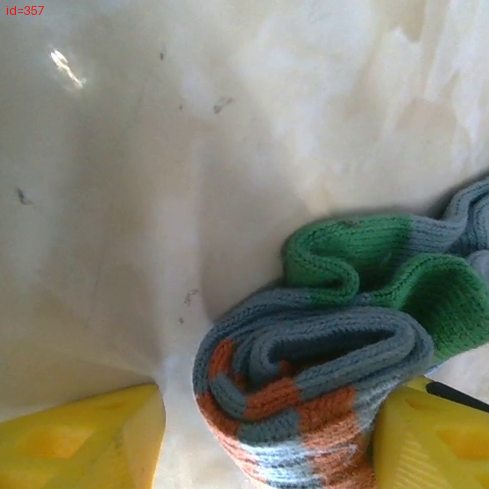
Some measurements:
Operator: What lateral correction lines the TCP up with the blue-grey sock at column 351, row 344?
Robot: right by 1.8 centimetres
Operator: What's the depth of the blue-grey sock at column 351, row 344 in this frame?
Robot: about 8.4 centimetres
